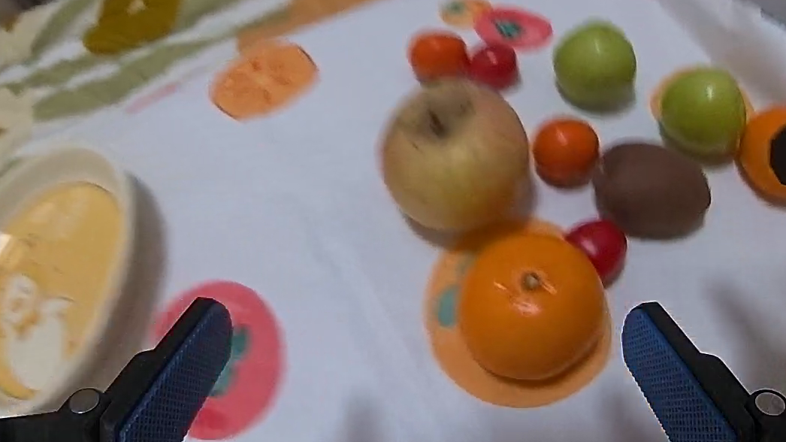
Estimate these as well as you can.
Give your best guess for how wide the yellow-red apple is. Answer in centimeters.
Roughly 6.7 cm

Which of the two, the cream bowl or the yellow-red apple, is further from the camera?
The cream bowl

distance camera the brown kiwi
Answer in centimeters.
Roughly 20.5 cm

